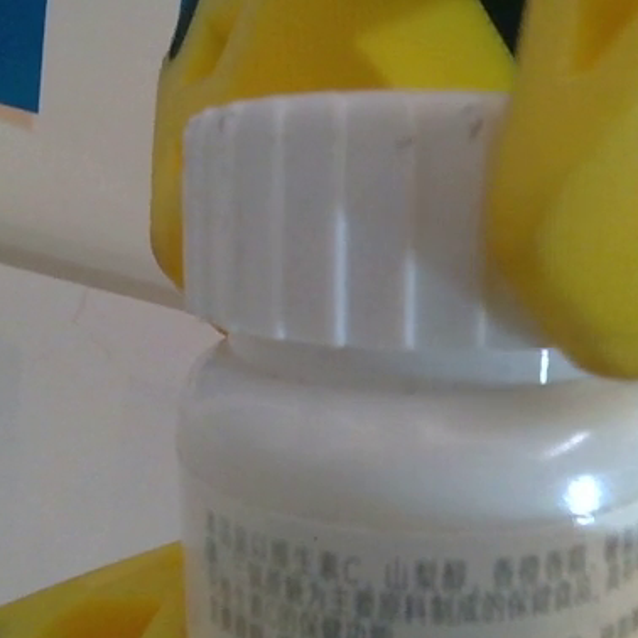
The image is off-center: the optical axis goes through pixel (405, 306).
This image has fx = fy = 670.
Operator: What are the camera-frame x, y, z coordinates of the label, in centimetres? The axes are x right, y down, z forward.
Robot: (-0.7, 2.4, 5.0)
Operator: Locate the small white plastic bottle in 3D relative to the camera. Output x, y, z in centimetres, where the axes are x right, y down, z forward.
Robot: (0.1, 1.4, 4.8)
